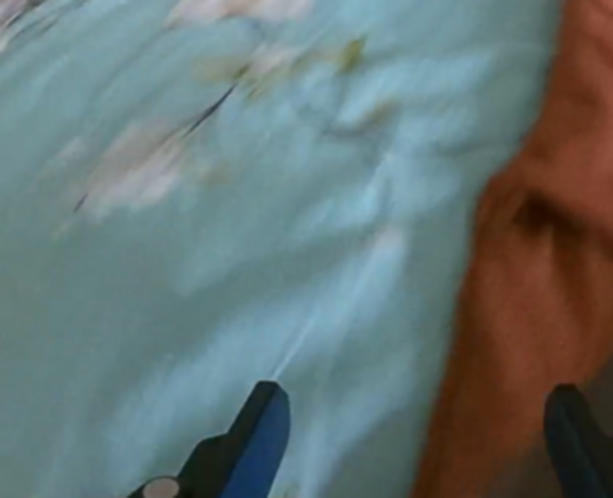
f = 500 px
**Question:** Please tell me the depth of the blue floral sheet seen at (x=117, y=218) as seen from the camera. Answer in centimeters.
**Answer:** 16.7 centimetres

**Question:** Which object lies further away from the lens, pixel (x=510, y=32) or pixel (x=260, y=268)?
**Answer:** pixel (x=510, y=32)

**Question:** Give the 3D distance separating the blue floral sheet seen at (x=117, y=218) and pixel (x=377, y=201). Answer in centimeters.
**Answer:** 9.1 centimetres

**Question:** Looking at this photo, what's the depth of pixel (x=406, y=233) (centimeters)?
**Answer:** 16.2 centimetres

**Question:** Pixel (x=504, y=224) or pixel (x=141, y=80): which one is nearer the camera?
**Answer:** pixel (x=504, y=224)

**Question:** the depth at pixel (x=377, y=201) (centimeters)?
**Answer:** 16.9 centimetres

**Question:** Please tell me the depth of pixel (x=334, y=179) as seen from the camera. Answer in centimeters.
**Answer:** 17.4 centimetres

